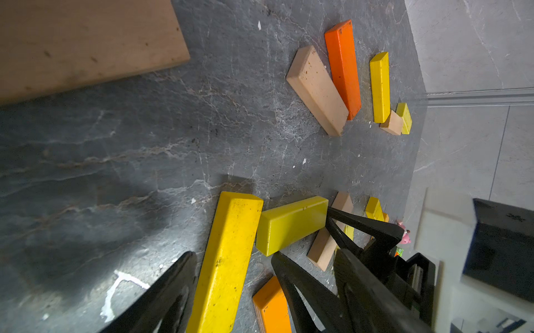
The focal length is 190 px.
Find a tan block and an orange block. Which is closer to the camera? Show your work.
Tan block: pixel (308, 79), depth ≈ 14.7 cm
Orange block: pixel (338, 36), depth ≈ 16.8 cm
Comparison: 14.7 < 16.8
Closer: tan block
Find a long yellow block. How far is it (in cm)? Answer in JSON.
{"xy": [379, 64], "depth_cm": 24.6}
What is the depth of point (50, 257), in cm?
7.5
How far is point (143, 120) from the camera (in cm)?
8.9
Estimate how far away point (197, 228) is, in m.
0.12
